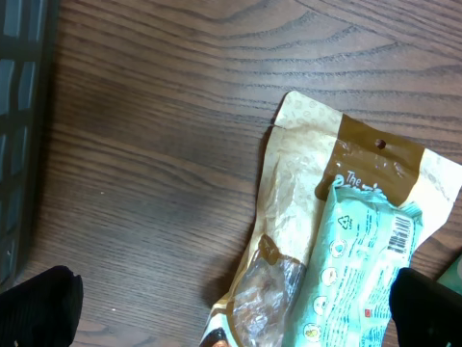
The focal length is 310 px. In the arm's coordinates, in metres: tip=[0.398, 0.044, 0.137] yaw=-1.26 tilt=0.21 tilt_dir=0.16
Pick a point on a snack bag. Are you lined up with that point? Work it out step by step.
Snack bag: pixel (327, 149)
Going straight down, the gripper lands at: (218, 171)
Error right in the image ≈ 0.075 m
Error up in the image ≈ 0.020 m
Image right, in the arm's axes = (cos(yaw), sin(yaw)) = (cos(-1.26), sin(-1.26)) = (0.306, -0.952)
Image up, in the arm's axes = (-sin(yaw), cos(yaw)) = (0.952, 0.306)
Move = error right · image right + error up · image up = 0.075 · (0.306, -0.952) + 0.020 · (0.952, 0.306) = (0.042, -0.065) m
New position = tip + move = (0.398, 0.044) + (0.042, -0.065) = (0.440, -0.021) m
Distance to move = √(0.042² + (-0.065)²) = 0.077 m
Lined up (within 0.02 m)? 0.077 ≥ 0.02, so no
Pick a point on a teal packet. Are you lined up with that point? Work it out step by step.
Teal packet: pixel (371, 230)
Going straight down, the gripper lands at: (218, 171)
Error right in the image ≈ 0.100 m
Error up in the image ≈ -0.030 m
Image right, in the arm's axes = (cos(yaw), sin(yaw)) = (cos(-1.26), sin(-1.26)) = (0.306, -0.952)
Image up, in the arm's axes = (-sin(yaw), cos(yaw)) = (0.952, 0.306)
Move = error right · image right + error up · image up = 0.100 · (0.306, -0.952) + (-0.030) · (0.952, 0.306) = (0.002, -0.104) m
New position = tip + move = (0.398, 0.044) + (0.002, -0.104) = (0.400, -0.060) m
Distance to move = √(0.002² + (-0.104)²) = 0.104 m
Lined up (within 0.02 m)? 0.104 ≥ 0.02, so no
